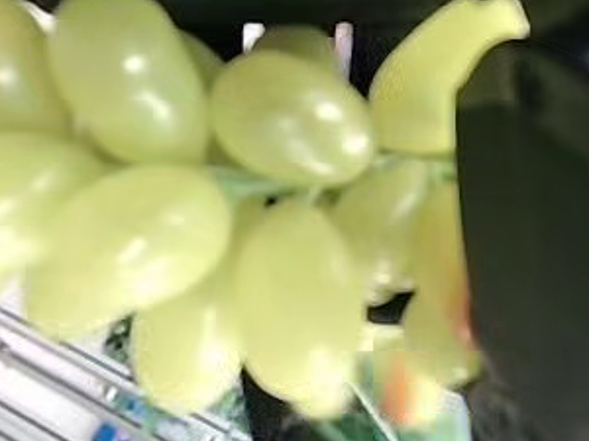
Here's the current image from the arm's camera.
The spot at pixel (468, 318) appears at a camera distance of 9.4 cm.
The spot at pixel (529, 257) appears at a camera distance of 7.7 cm.
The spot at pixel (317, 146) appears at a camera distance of 9.2 cm.
